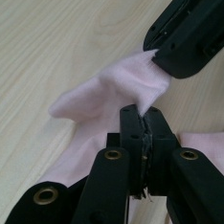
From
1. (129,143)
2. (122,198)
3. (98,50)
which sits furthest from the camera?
(98,50)

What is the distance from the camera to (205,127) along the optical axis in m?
0.165

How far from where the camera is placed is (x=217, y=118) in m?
0.169

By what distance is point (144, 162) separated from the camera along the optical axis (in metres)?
0.080

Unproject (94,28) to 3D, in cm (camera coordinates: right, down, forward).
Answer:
(-1.9, -8.9, 22.2)

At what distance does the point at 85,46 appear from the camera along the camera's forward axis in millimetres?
210

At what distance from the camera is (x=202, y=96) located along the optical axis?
0.180 metres

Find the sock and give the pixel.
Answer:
(119, 93)

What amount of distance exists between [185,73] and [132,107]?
0.109ft

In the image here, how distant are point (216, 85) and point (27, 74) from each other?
0.571 feet

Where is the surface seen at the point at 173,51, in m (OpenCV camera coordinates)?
(0.024, -0.024, 0.080)

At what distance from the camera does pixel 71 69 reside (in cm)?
19.6

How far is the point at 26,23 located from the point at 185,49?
0.668ft

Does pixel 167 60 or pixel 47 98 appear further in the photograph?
pixel 47 98

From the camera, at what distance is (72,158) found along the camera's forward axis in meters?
0.144

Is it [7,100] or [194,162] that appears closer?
[194,162]

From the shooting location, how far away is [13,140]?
166 mm
